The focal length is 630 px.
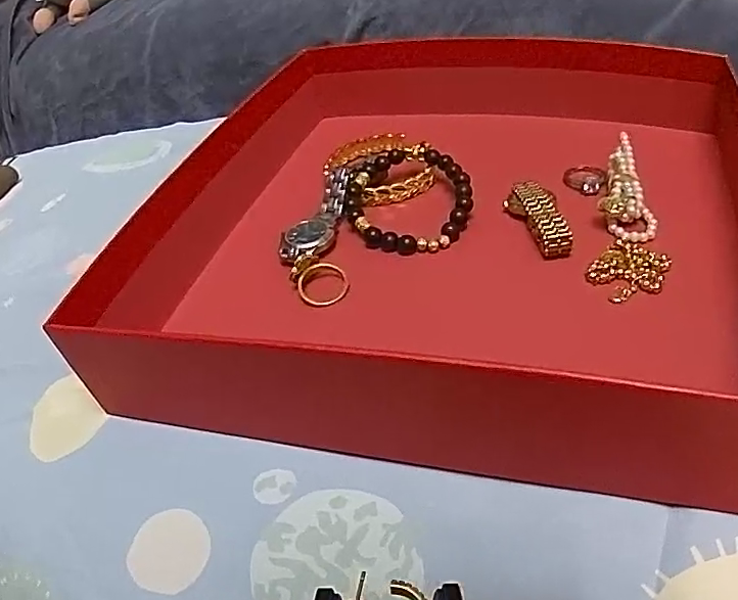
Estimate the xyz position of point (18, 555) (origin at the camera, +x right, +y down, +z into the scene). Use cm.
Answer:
(-12.9, 8.5, 18.9)

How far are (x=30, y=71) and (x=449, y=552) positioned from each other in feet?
3.823

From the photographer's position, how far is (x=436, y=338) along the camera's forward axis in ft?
0.744

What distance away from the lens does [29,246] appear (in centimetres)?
36.1

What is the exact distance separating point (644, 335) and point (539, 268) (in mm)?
53

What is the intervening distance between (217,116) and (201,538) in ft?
2.725

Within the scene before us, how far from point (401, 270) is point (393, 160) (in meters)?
0.072

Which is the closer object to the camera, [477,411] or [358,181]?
[477,411]

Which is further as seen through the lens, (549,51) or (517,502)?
(549,51)

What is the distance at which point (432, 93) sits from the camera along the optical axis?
35.4cm

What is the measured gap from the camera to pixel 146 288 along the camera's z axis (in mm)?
252

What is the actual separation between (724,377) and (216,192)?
23.1cm

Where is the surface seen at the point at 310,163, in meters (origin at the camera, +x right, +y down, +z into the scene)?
(-0.032, -0.077, 0.346)

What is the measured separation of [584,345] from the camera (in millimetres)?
211

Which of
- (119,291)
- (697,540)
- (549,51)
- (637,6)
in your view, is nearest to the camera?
(697,540)

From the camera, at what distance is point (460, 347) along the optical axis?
0.222 meters

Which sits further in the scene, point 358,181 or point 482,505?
point 358,181

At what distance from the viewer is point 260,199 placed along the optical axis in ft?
1.067

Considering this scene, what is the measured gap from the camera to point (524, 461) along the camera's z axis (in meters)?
0.166

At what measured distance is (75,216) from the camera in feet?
1.220

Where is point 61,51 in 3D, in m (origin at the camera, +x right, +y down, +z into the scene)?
(-0.527, -0.464, 0.957)

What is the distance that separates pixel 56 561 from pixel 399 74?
0.996 ft

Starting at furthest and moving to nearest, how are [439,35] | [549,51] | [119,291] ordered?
[439,35] > [549,51] > [119,291]
